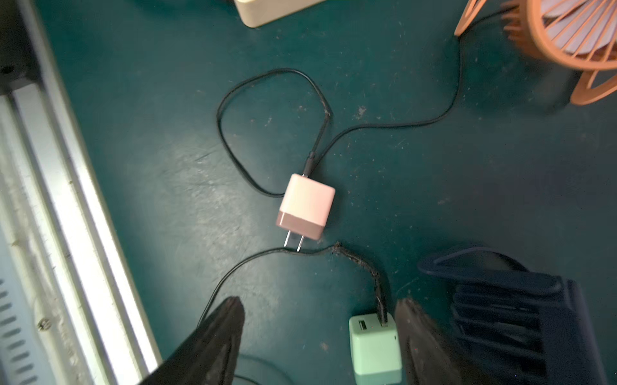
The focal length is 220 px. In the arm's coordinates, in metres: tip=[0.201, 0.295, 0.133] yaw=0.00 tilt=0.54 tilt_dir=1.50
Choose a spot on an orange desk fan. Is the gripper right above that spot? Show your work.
Orange desk fan: at (564, 32)
Spot straight below the gripper: (310, 253)
Gap right in the image ~ 0.195 m
Gap up in the image ~ 0.171 m
Image right, in the arm's axes = (cos(yaw), sin(yaw)) = (cos(0.00), sin(0.00)) = (1.000, 0.000)
Image up, in the arm's axes = (-sin(yaw), cos(yaw)) = (0.000, 1.000)
Move = gap right * image right + gap up * image up = 0.195 * (1.000, 0.000) + 0.171 * (0.000, 1.000) = (0.195, 0.171) m
Goal = tip + move = (0.201, 0.295) + (0.195, 0.171) = (0.396, 0.466) m
Distance to move = sqrt(0.195**2 + 0.171**2) = 0.259 m
Lined up (within 0.02 m)? 0.259 >= 0.02, so no
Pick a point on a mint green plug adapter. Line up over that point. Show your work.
Mint green plug adapter: at (373, 340)
Spot straight below the gripper: (310, 253)
Gap right in the image ~ 0.053 m
Gap up in the image ~ -0.062 m
Image right, in the arm's axes = (cos(yaw), sin(yaw)) = (cos(0.00), sin(0.00)) = (1.000, 0.000)
Image up, in the arm's axes = (-sin(yaw), cos(yaw)) = (0.000, 1.000)
Move = gap right * image right + gap up * image up = 0.053 * (1.000, 0.000) + (-0.062) * (0.000, 1.000) = (0.053, -0.062) m
Goal = tip + move = (0.201, 0.295) + (0.053, -0.062) = (0.254, 0.233) m
Distance to move = sqrt(0.053**2 + (-0.062)**2) = 0.082 m
Lined up before the move (within 0.02 m)? 0.082 >= 0.02, so no
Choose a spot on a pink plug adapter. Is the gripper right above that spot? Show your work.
Pink plug adapter: at (309, 197)
Spot straight below the gripper: (310, 253)
Gap right in the image ~ -0.002 m
Gap up in the image ~ 0.050 m
Image right, in the arm's axes = (cos(yaw), sin(yaw)) = (cos(0.00), sin(0.00)) = (1.000, 0.000)
Image up, in the arm's axes = (-sin(yaw), cos(yaw)) = (0.000, 1.000)
Move = gap right * image right + gap up * image up = -0.002 * (1.000, 0.000) + 0.050 * (0.000, 1.000) = (-0.002, 0.050) m
Goal = tip + move = (0.201, 0.295) + (-0.002, 0.050) = (0.199, 0.345) m
Distance to move = sqrt((-0.002)**2 + 0.050**2) = 0.050 m
Lined up (within 0.02 m)? 0.050 >= 0.02, so no
